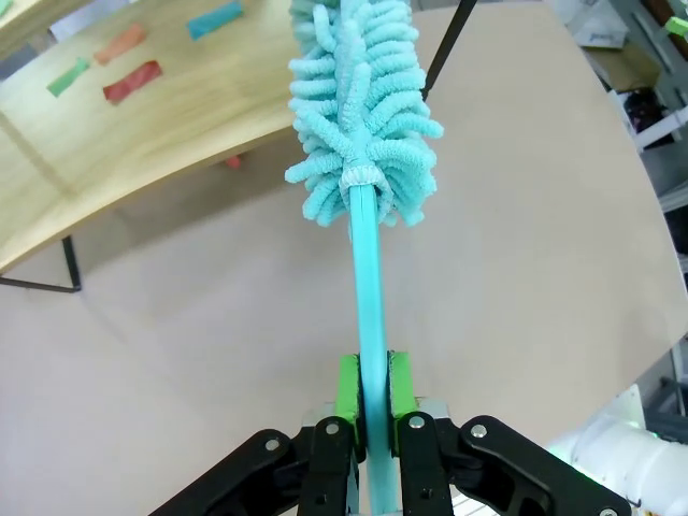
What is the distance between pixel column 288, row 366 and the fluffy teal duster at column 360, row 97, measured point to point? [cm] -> about 32.7 centimeters
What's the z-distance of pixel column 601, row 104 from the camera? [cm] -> about 48.7 centimeters
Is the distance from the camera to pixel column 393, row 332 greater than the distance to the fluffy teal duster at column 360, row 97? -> yep
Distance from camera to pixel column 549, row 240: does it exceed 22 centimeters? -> yep
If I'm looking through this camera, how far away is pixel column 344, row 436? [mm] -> about 101 millimeters
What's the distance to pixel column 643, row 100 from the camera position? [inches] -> about 60.2 inches
